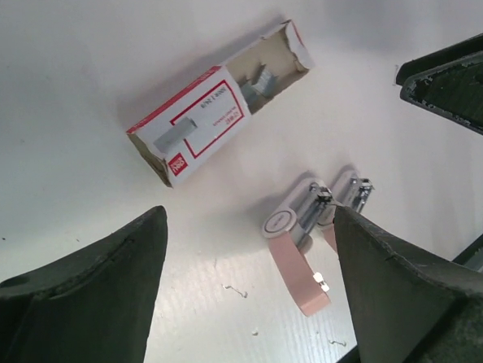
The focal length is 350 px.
right shift needed to reach the red-framed label at column 205, row 124?
a: No b: Yes
a
distance gripper fingertips→the staples at column 262, row 79?
a: 25.2 cm b: 54.2 cm c: 116.6 cm d: 11.7 cm
d
Would moving the gripper 3 cm in its pointing direction leave it still before the red-framed label at column 205, row 124?
a: No b: Yes
b
